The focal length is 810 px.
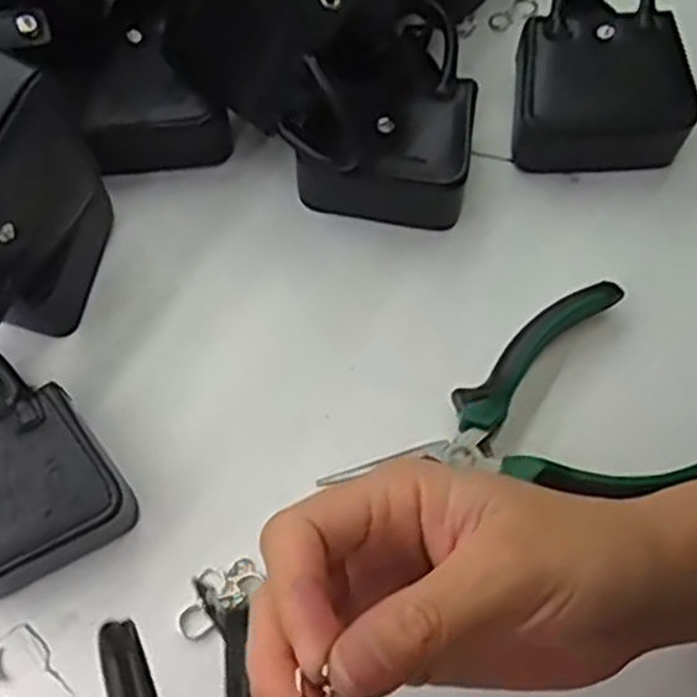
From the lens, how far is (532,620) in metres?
0.200

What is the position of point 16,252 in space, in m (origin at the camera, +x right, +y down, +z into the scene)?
(-0.129, -0.036, 0.319)

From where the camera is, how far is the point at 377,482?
0.723 feet

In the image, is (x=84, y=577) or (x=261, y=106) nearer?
(x=84, y=577)

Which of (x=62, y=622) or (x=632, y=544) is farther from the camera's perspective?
(x=62, y=622)

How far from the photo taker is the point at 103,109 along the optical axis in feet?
1.271

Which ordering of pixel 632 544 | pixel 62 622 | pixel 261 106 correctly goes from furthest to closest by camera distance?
pixel 261 106, pixel 62 622, pixel 632 544

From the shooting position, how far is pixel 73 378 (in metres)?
0.362

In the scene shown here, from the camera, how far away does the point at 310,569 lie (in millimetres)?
193

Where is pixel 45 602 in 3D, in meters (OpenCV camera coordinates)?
(-0.125, 0.104, 0.316)

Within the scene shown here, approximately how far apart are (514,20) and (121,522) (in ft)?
1.050

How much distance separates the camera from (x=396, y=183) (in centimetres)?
37.1

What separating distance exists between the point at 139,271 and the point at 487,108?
0.625 feet

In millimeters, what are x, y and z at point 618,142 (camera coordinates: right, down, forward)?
(121, -90, 389)

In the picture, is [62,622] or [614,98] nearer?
[62,622]

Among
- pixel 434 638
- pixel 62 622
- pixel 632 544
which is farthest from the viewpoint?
pixel 62 622

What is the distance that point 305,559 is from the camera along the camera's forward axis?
194 millimetres

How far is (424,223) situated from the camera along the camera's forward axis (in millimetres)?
387

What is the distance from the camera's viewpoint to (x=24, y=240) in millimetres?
319

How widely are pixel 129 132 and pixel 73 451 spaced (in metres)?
0.157

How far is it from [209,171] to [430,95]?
11.0cm

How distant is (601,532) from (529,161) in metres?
0.230
